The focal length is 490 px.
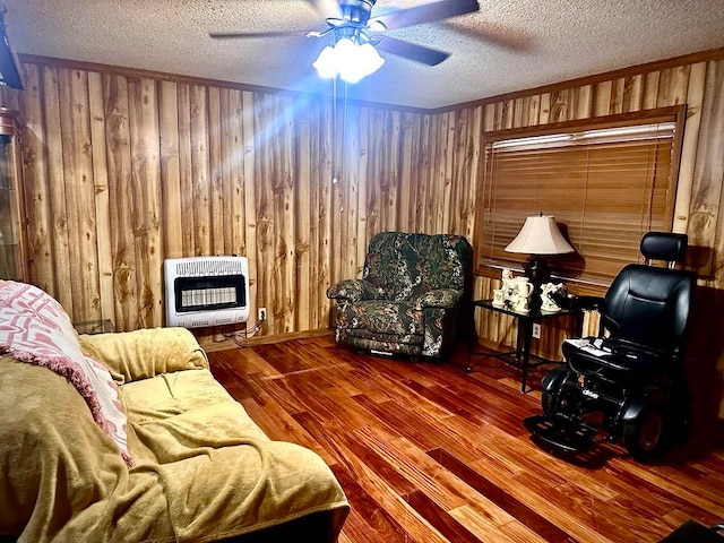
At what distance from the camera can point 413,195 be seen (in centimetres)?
516

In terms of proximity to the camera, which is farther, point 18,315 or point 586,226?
point 586,226

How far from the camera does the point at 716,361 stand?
2996 millimetres

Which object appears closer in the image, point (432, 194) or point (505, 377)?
point (505, 377)

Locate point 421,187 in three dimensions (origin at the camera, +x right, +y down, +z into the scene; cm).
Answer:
(62, -88, 512)

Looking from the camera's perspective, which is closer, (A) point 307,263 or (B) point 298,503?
(B) point 298,503

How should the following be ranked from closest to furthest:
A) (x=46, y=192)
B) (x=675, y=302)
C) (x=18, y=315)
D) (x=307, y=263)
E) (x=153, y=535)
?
(x=153, y=535) < (x=18, y=315) < (x=675, y=302) < (x=46, y=192) < (x=307, y=263)

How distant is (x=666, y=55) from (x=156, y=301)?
13.2 feet

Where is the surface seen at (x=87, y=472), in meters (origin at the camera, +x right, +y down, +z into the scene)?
(-0.65, 0.47, 1.16)

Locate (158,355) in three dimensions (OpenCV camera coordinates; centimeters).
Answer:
(-104, 43, 250)

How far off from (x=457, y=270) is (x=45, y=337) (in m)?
3.41

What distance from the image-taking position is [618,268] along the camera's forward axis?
137 inches

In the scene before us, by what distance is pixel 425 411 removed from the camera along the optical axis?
10.5ft

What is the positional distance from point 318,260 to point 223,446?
3.22m

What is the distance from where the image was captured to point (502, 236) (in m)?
4.36

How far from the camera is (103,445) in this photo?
1292 millimetres

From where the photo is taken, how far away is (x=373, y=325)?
4133 mm

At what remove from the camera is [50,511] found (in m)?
1.08

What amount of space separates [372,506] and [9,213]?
2898mm

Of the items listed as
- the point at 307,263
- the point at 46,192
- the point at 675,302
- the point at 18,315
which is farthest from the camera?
the point at 307,263

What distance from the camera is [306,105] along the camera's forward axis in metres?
4.44

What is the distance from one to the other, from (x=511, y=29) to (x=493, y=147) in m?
1.78

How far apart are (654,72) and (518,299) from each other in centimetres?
174
